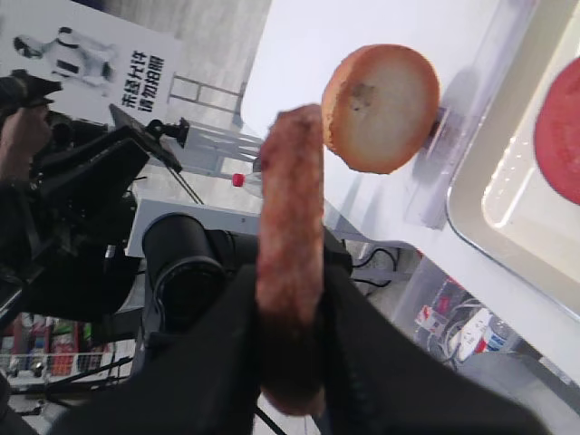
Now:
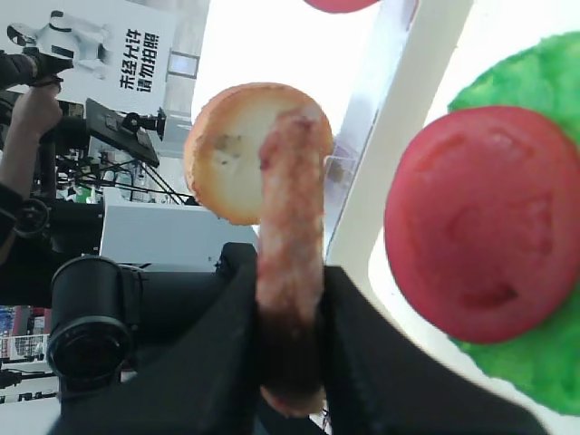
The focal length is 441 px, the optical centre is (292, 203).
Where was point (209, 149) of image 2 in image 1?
[348, 95]
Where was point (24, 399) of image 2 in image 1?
out of view
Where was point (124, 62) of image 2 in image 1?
[128, 82]
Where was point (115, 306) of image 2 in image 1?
[213, 254]
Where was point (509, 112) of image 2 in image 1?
out of view
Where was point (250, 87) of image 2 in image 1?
[385, 45]
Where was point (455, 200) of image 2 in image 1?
out of view
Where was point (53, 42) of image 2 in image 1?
[59, 56]
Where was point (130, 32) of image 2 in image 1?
[135, 53]
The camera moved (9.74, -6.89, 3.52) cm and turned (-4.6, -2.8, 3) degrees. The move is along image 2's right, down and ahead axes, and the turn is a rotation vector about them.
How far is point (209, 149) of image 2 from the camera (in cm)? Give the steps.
Same point in image 1: (348, 95)
Lens distortion: small
Corrected for the turn = (348, 95) rotated by (4.6, 2.8, -3) degrees = (365, 52)
Shift in x = 365 - 209 = 156 px
Pixels from centre = 365 - 292 = 73 px
Depth = (focal length * move right - pixels from centre * move ahead) / shift = (441 * 9.74 - 73 * 3.52) / 156 = (4295.34 - 256.96) / 156 = 4038.38 / 156 = 25.9 cm
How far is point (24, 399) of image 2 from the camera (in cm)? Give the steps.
Same point in image 1: out of view, so can't triangulate
Depth by eye ≈ 282.0 cm
